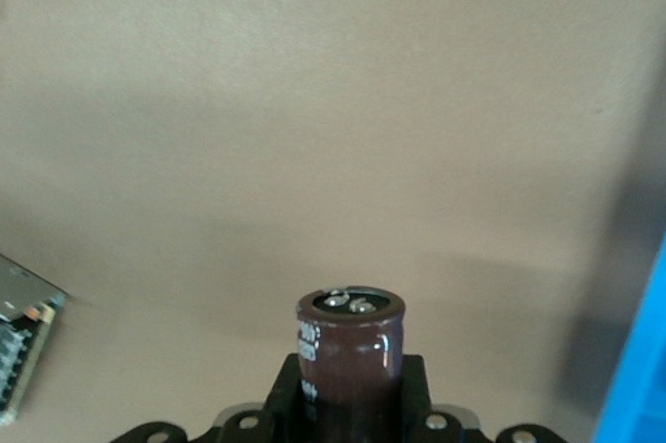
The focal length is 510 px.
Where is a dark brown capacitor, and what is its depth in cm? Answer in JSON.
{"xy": [350, 329], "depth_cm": 12.4}
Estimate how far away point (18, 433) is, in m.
0.31
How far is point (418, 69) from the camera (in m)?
0.24
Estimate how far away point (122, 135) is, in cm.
26.1
